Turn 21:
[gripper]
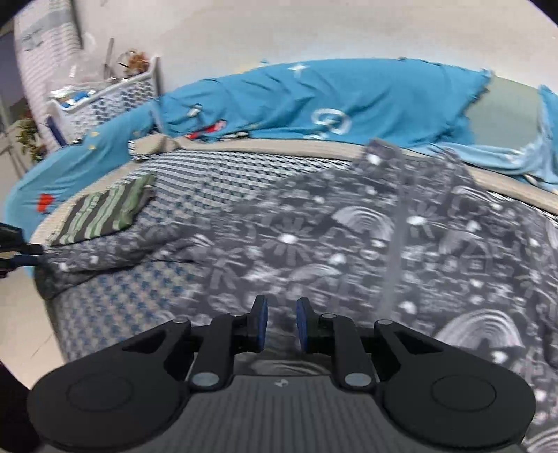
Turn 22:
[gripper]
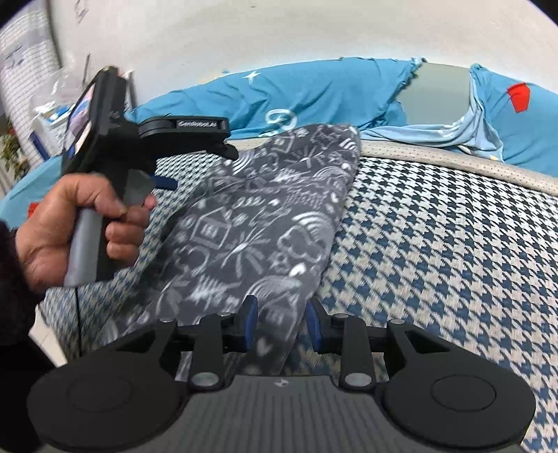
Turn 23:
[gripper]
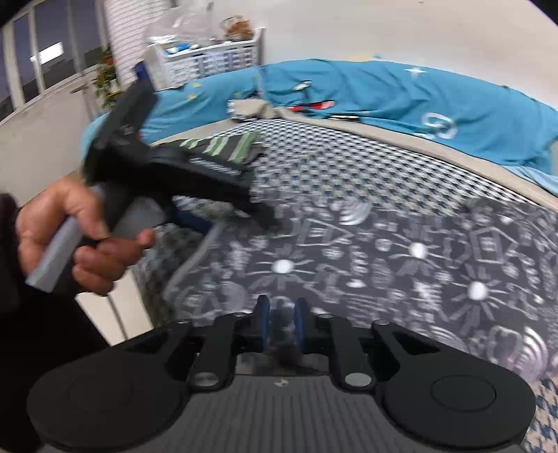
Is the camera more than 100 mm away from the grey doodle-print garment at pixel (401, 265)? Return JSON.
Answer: {"value": true}
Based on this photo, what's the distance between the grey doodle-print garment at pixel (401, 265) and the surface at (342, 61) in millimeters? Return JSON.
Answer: {"value_mm": 594}
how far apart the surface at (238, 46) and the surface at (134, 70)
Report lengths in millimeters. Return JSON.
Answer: {"value_mm": 503}
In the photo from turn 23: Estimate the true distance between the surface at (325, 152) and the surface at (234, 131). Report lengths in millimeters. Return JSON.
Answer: {"value_mm": 307}
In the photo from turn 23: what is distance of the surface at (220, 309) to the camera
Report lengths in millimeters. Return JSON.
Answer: {"value_mm": 202}
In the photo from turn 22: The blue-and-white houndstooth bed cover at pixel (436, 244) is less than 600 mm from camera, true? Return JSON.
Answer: {"value": true}
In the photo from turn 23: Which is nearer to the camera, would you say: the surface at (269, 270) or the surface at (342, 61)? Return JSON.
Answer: {"value": "surface at (269, 270)"}
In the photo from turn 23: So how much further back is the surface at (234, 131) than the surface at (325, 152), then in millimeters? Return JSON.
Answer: {"value_mm": 178}
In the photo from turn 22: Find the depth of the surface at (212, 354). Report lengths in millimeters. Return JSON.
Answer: {"value_mm": 68}
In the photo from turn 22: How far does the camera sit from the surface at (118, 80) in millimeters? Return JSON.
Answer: {"value_mm": 161}
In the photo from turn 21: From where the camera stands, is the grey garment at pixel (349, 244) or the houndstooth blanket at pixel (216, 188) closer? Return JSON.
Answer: {"value": "grey garment"}
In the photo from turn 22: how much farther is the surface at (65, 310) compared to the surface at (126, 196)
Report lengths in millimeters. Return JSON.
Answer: {"value_mm": 86}
